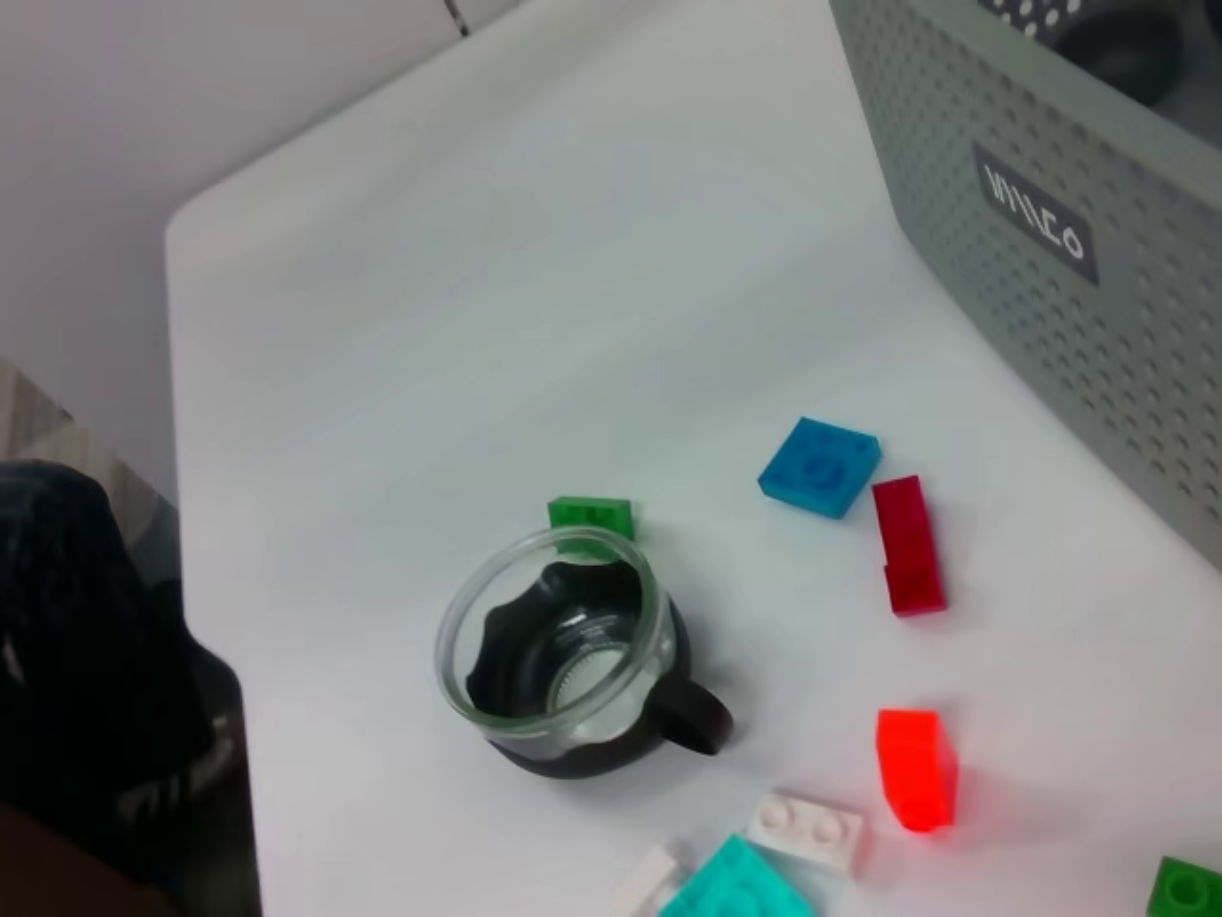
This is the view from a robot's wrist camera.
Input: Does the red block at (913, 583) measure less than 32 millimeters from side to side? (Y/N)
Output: Y
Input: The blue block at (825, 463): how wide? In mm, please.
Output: 33 millimeters
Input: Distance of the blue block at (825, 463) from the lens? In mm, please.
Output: Around 407 millimeters.
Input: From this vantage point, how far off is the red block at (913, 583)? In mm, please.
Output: The camera is 365 millimeters from the red block at (913, 583).
